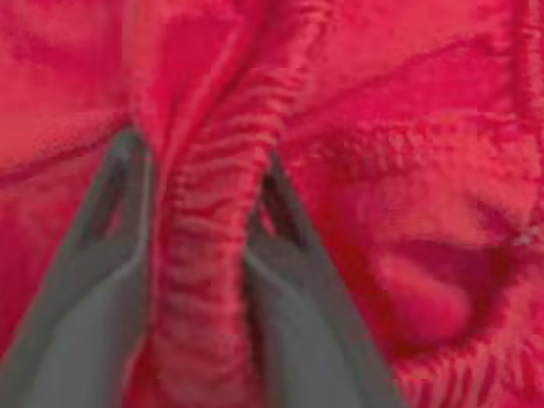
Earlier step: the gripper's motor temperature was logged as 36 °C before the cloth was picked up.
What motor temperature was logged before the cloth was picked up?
36 °C
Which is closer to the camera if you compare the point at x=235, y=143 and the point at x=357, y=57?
point at x=235, y=143
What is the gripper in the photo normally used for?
It is used for grasping and holding things.
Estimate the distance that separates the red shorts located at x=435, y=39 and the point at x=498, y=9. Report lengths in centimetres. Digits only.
1.5
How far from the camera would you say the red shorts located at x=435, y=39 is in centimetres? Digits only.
12.3
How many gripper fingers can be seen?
There are two gripper fingers in view.
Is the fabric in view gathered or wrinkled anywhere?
Yes, it is.
